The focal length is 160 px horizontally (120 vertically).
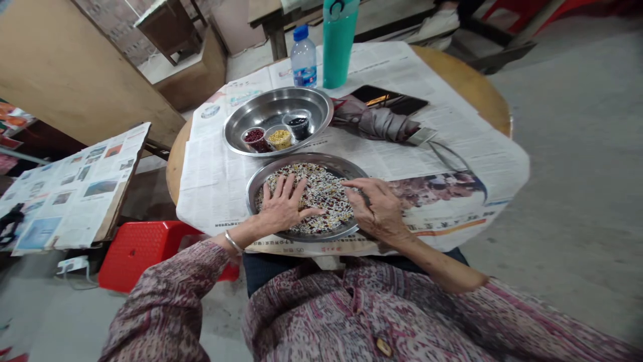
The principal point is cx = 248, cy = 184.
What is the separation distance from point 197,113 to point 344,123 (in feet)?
1.88

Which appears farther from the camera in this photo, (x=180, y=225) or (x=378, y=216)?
(x=180, y=225)

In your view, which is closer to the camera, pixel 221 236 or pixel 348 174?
pixel 221 236

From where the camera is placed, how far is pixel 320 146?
1.301ft

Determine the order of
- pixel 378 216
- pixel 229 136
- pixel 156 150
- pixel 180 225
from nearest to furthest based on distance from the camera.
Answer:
1. pixel 378 216
2. pixel 229 136
3. pixel 180 225
4. pixel 156 150

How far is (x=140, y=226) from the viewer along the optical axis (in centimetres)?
64.3

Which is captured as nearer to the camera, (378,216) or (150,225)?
(378,216)

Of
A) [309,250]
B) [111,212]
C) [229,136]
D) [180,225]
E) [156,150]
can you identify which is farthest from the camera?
[156,150]

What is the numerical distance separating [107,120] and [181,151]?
4.976 feet

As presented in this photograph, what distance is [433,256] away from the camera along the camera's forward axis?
225mm

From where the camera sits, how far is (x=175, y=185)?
1.810ft

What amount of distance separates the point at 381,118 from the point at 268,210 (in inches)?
13.02

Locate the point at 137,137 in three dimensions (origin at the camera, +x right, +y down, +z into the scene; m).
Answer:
(-0.666, -0.377, 0.968)

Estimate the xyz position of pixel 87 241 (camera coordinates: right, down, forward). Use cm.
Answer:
(-68.1, 32.0, 67.9)

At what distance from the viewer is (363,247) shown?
29.1 centimetres

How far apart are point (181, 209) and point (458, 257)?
624mm

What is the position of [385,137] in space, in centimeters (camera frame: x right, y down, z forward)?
(28.3, -13.0, 33.1)

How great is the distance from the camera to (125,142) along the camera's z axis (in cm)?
101.1

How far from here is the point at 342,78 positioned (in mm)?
432

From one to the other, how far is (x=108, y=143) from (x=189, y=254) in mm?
1333

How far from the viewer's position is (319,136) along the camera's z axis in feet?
1.34

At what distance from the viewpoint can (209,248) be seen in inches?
9.97

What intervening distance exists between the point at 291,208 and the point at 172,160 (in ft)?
1.69
